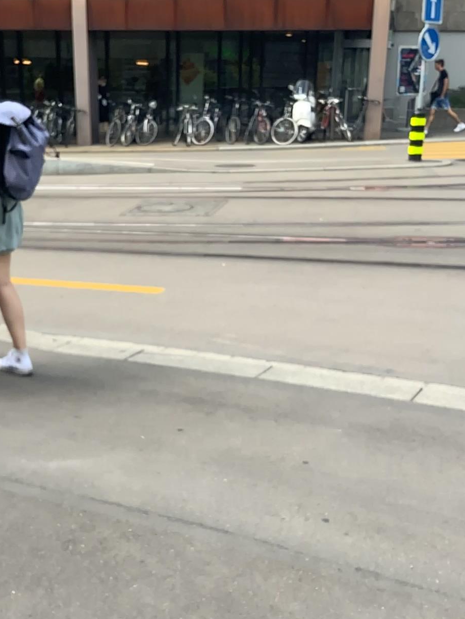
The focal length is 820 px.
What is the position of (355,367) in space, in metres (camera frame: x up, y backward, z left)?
(-0.31, -4.38, -0.65)

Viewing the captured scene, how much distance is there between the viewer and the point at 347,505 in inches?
114

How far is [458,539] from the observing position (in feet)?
8.79

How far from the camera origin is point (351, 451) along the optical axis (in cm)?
335

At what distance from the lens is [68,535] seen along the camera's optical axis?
105 inches

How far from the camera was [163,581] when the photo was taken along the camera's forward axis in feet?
7.97

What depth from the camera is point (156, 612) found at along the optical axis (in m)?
2.28

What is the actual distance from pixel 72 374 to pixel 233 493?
1545 mm

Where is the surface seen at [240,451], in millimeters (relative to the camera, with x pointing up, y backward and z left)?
(-579, -3335, -33)

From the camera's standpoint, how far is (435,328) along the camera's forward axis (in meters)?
4.81

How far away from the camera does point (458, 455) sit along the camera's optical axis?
3325mm

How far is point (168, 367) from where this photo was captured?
4364 mm

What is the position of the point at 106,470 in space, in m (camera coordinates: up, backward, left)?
(-0.62, -3.14, 0.49)
